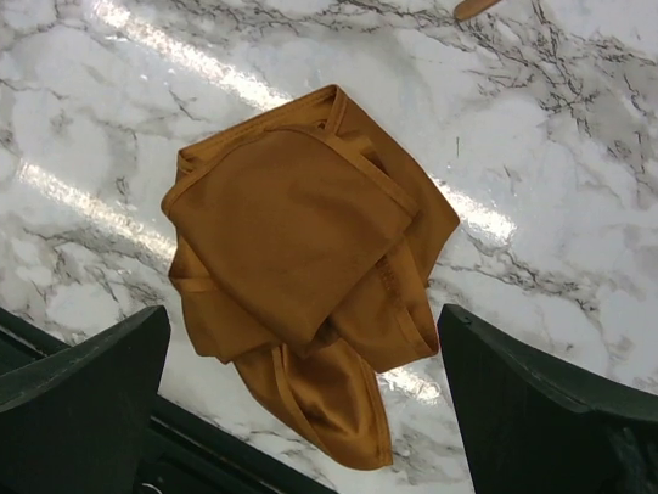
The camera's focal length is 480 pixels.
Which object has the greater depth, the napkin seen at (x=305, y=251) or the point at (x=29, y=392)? Probably the napkin seen at (x=305, y=251).
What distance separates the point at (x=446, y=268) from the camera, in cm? About 32.7 cm from the camera.
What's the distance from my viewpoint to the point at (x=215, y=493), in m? The point at (x=215, y=493) sits about 0.345 m away.
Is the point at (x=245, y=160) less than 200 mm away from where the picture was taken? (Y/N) N
